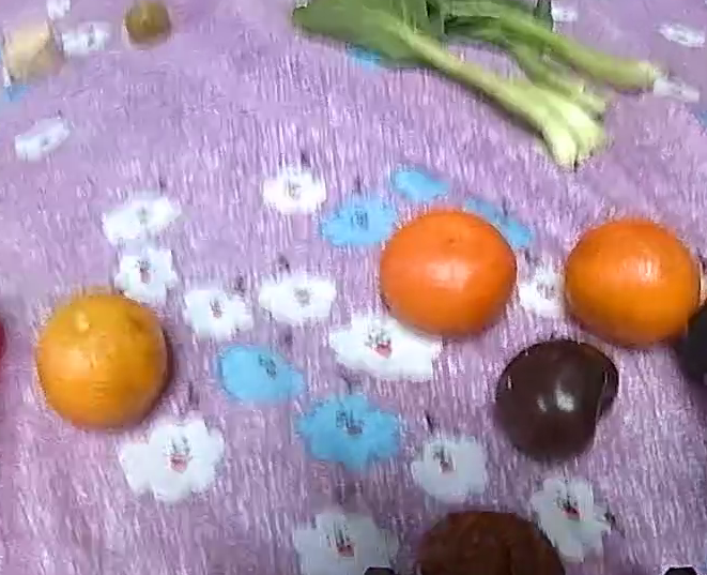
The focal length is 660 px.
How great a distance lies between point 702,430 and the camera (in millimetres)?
139

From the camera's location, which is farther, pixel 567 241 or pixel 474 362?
pixel 567 241

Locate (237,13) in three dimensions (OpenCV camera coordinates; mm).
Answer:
(-68, -144, 325)

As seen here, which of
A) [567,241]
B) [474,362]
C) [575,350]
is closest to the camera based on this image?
[575,350]

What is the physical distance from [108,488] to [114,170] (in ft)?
0.426

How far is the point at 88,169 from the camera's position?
0.775 ft

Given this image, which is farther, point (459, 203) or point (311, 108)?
point (311, 108)

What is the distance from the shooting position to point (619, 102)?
246mm

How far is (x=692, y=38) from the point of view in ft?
1.007

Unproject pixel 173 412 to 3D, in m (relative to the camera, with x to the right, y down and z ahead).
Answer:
(-0.045, 0.028, 0.156)

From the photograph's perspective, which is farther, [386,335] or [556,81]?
[556,81]

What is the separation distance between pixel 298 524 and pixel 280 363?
0.044m

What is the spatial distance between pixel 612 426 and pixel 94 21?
0.357 meters

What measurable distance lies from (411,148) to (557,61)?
0.096 meters

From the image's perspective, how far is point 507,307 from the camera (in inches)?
6.70

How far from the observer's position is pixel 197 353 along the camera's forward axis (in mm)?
167

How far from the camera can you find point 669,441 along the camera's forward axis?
138 millimetres

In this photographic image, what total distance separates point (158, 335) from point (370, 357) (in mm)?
53

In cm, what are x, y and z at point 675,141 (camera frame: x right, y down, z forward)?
(11.7, -5.9, 22.4)

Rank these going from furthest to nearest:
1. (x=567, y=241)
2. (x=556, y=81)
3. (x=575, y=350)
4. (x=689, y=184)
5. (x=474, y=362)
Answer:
(x=556, y=81)
(x=689, y=184)
(x=567, y=241)
(x=474, y=362)
(x=575, y=350)

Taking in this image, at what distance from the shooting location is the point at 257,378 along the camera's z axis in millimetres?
160

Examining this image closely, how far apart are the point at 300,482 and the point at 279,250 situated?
0.075 m

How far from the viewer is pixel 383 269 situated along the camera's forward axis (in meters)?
0.163
